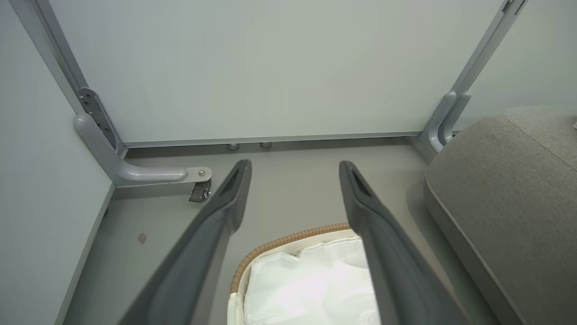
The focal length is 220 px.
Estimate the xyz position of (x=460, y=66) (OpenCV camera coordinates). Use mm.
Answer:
(485, -250, 613)

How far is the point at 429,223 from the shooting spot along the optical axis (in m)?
0.590

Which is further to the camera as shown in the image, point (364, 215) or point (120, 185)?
point (120, 185)

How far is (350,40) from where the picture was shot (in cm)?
49.9

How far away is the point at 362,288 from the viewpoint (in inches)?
15.76

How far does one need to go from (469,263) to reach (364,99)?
458mm

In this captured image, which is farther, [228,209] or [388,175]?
[388,175]

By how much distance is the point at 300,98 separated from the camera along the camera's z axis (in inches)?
22.75

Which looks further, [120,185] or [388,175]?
[388,175]

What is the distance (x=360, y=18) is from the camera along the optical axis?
1.537 feet

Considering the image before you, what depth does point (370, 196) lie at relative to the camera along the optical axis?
3.33 inches

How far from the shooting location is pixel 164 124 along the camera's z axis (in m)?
0.550

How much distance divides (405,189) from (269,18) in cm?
59.5

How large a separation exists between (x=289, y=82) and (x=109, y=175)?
449mm

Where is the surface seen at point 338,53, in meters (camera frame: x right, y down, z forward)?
(0.112, -0.237, 0.514)

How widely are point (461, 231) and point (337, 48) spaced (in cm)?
48.2

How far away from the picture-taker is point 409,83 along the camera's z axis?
0.618 meters
